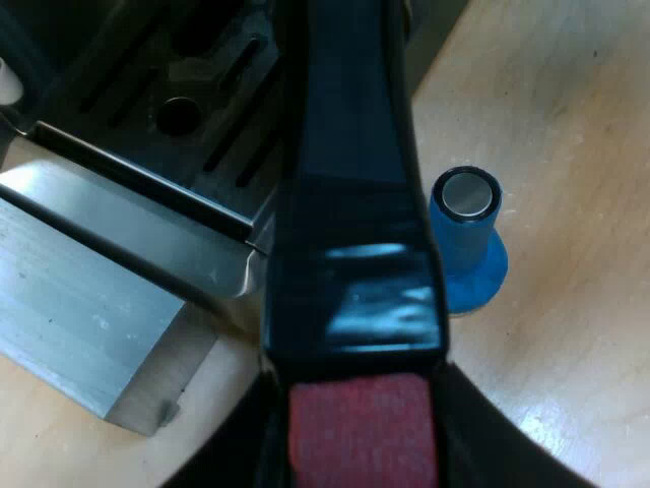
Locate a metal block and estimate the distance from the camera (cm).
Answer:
(81,325), 23.5 cm

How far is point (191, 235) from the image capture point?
24.4 centimetres

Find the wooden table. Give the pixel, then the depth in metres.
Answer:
(569,153), 0.308 metres

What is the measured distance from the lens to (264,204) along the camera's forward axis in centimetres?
24.4

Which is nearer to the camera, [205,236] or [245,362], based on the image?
[205,236]

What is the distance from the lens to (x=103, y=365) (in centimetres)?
22.8

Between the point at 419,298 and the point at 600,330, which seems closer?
the point at 419,298

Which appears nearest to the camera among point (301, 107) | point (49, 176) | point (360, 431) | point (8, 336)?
point (360, 431)

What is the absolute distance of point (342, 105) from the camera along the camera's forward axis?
10.4cm

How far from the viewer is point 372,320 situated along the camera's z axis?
0.278ft

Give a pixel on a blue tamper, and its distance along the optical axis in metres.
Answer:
[465,239], 0.233 metres

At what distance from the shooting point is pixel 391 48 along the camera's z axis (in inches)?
4.38

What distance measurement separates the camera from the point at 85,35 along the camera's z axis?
0.908ft

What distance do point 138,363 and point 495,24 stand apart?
0.260 m

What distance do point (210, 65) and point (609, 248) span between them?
0.653 ft

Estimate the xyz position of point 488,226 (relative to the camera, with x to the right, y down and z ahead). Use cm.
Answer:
(5.8, -1.3, 23.1)

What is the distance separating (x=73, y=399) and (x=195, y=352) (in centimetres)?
5.5

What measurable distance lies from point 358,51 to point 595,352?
0.680 ft

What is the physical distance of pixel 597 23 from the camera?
33.8cm

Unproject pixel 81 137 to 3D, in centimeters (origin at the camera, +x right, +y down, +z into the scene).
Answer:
(-10.6, -5.1, 26.1)
